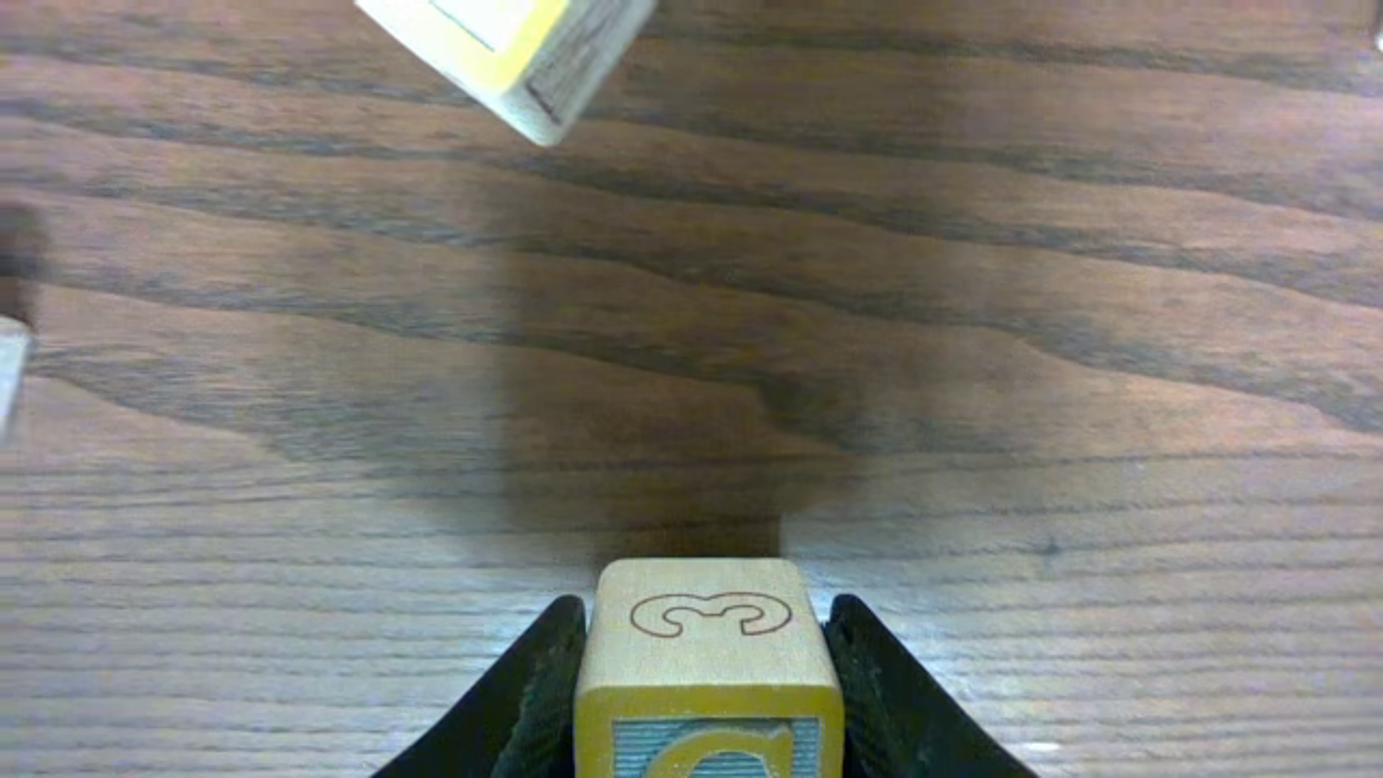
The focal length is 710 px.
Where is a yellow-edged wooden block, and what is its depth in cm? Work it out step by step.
Location: (707, 688)
Endpoints: (582, 668), (833, 668)
Apparent size = 833 - 582 = 251 px
Real size ≈ 2.7 cm
Depth = focal length × real size / apparent size = 710 × 2.7 / 251 = 7.6 cm
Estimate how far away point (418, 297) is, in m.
0.109
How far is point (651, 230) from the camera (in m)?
0.108
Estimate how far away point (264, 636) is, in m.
0.115
